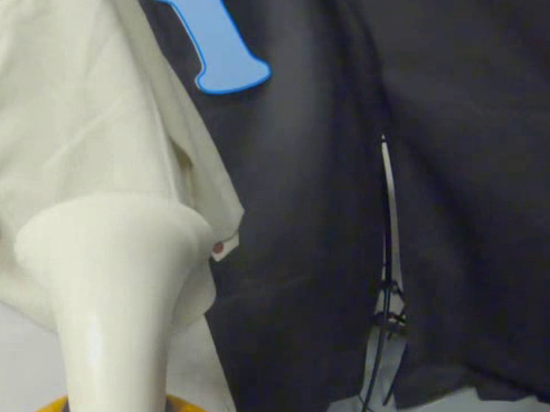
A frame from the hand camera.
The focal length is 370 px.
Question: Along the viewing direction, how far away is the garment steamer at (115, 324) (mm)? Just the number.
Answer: 110

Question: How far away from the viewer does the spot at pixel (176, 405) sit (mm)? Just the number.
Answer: 117

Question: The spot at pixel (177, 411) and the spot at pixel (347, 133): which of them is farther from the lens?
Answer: spot at pixel (347, 133)

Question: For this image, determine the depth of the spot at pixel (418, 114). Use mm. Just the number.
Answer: 759

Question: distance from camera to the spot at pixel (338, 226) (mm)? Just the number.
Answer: 769

